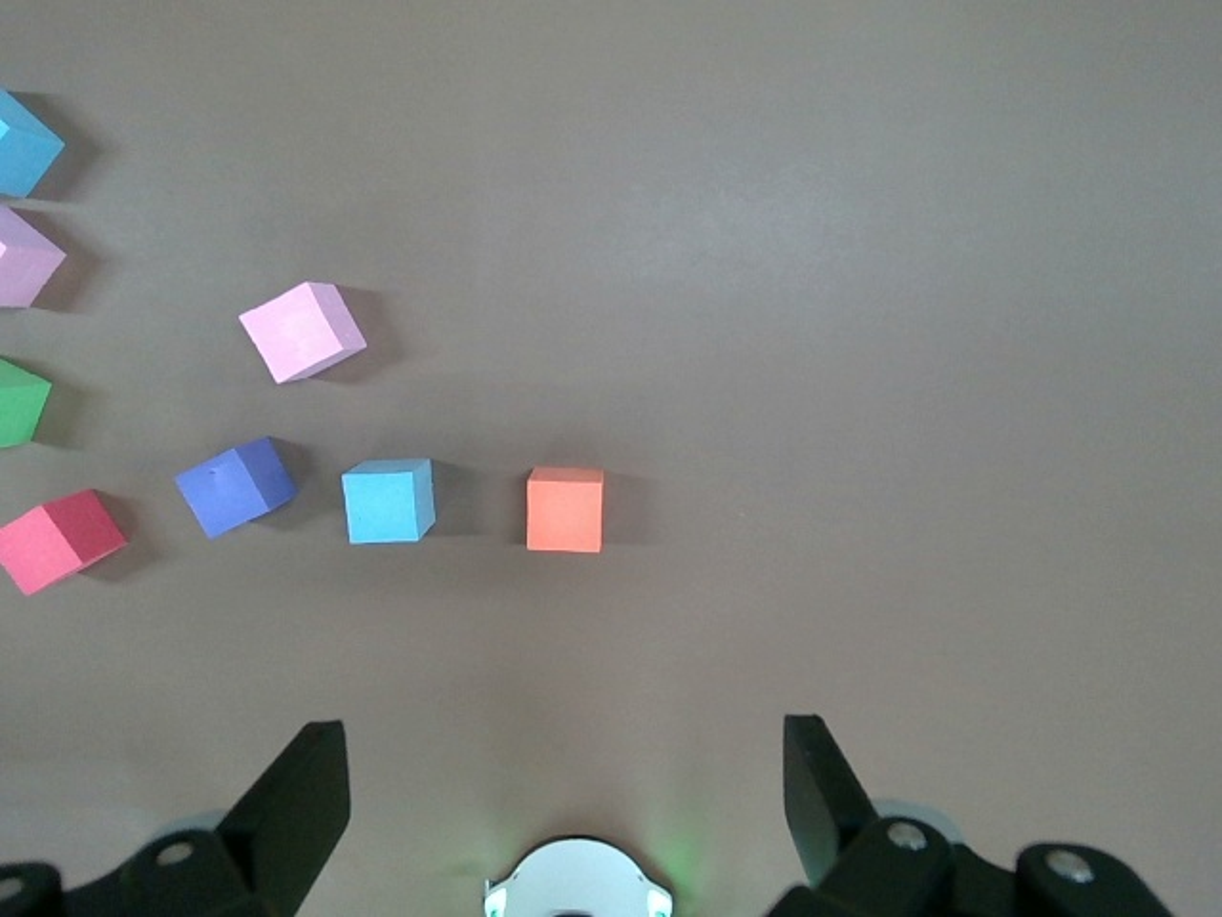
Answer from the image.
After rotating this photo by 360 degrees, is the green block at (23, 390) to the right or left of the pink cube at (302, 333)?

left

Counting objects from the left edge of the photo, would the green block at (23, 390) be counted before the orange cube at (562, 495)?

yes

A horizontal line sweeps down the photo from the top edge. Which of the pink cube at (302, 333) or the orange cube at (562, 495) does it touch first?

the pink cube

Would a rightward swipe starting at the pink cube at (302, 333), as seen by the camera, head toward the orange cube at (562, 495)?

yes

